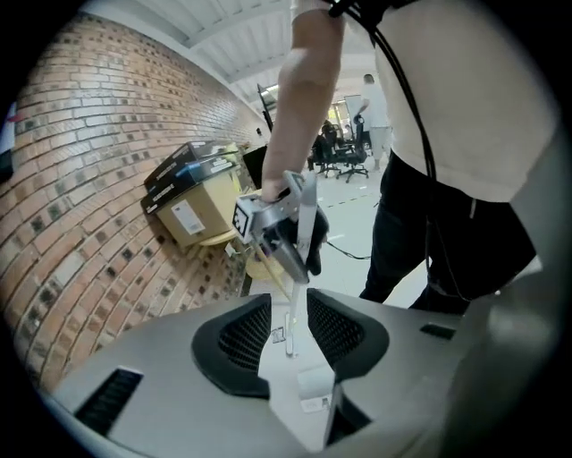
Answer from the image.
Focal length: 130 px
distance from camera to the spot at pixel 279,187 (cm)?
21.2
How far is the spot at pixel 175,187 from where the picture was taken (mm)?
396
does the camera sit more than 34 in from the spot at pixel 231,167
nope
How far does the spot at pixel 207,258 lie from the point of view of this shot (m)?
0.790
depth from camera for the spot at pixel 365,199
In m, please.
1.698
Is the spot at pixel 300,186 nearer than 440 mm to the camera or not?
yep
